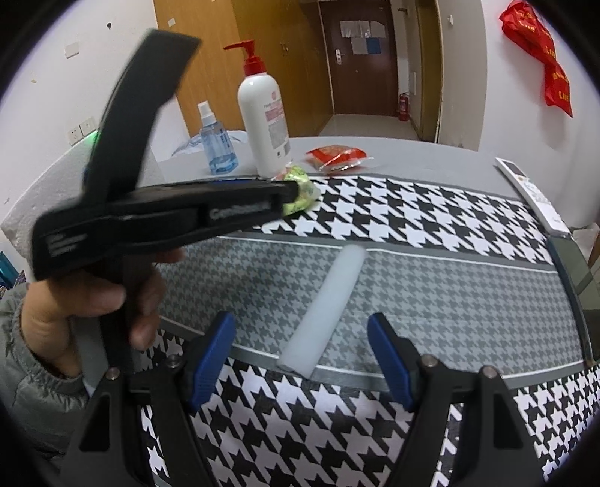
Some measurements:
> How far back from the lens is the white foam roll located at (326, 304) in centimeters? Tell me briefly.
15.4 cm from the camera.
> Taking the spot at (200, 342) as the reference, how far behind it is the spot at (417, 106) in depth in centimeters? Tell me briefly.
Depth difference is 207.0 cm.
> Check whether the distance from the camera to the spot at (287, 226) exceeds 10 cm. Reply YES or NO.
YES
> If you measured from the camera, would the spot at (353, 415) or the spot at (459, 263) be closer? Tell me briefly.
The spot at (353, 415) is closest.
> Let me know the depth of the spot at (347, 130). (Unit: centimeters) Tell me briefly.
Depth: 258.8 cm.
